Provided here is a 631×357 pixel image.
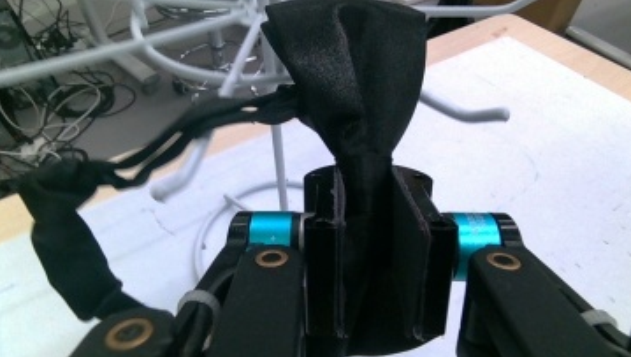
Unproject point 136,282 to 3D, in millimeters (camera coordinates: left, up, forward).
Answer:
(136, -79, 293)

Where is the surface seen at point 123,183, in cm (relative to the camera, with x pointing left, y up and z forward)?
(5.4, -0.2, 10.9)

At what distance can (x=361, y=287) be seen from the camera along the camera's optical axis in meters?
0.093

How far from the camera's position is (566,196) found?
1.159 ft

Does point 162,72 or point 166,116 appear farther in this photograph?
point 162,72

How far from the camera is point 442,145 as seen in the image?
39.7 centimetres

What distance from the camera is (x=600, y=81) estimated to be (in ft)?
1.664

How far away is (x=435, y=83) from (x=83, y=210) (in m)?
0.402

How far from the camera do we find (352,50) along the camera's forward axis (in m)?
0.093

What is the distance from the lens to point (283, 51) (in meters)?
0.092

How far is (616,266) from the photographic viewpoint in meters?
0.305

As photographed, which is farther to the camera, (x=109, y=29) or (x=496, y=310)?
(x=109, y=29)

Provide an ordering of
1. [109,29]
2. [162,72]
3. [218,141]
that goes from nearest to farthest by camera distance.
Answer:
1. [218,141]
2. [162,72]
3. [109,29]

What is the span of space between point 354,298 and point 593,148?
424 mm

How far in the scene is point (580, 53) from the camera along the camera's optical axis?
555 millimetres

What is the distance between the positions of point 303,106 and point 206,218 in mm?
255

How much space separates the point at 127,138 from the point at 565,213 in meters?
1.353
